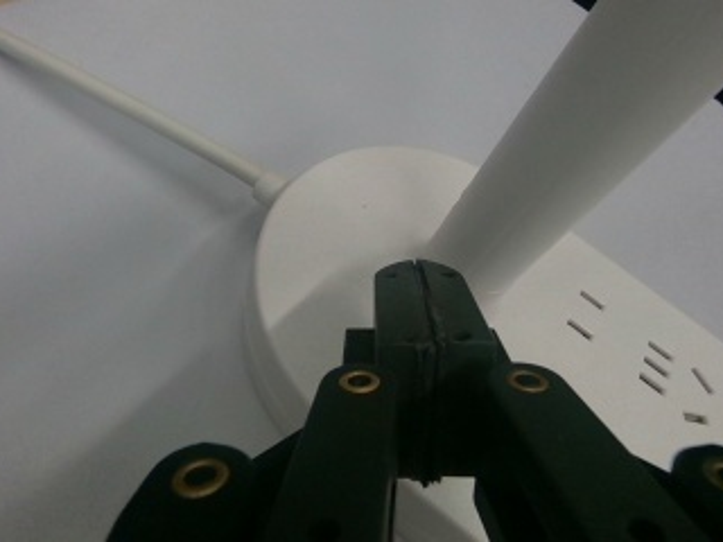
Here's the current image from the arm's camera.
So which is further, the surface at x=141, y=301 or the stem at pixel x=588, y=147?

the surface at x=141, y=301

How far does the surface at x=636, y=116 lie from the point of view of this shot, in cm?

7 cm

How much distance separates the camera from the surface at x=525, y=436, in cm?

6 cm

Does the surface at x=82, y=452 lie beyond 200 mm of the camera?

no

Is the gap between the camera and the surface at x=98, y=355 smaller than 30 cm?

yes

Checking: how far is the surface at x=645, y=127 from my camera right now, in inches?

3 in

